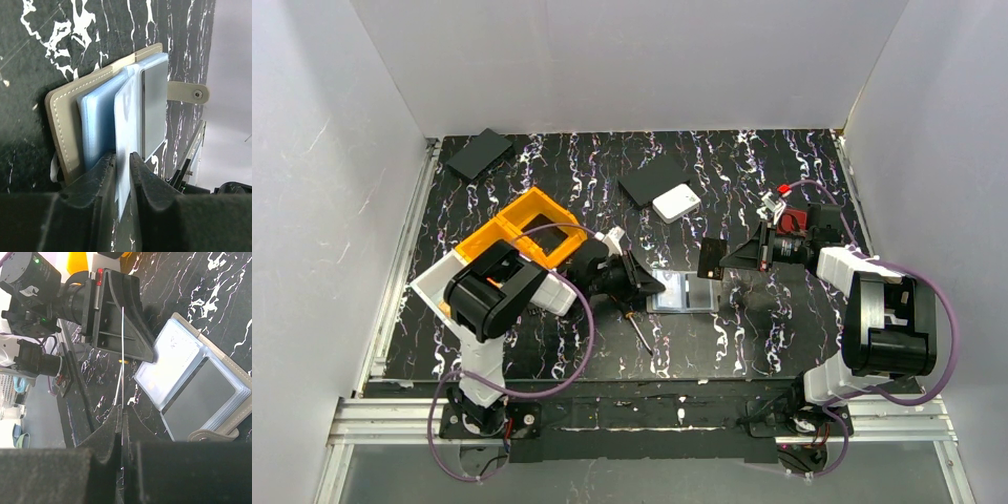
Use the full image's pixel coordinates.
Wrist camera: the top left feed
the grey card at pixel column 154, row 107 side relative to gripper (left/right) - right
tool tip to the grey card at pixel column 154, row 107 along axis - 6.5 cm
